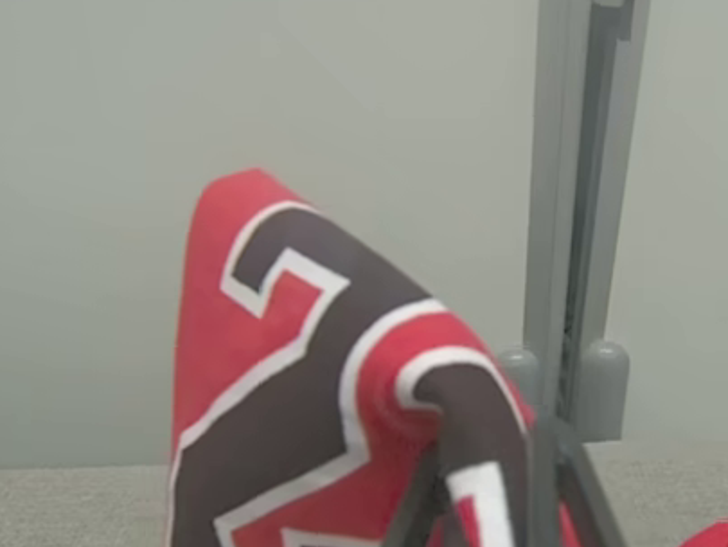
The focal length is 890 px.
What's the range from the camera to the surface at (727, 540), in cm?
Depth: 22.8 cm.
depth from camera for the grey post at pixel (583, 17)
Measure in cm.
It's roughly 54.4 cm from the lens.
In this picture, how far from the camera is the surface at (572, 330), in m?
Its depth is about 0.646 m.
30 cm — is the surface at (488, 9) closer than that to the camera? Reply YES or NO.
NO
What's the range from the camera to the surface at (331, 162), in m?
Around 0.593 m.
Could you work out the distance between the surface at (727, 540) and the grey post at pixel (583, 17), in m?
Looks like 0.391 m.
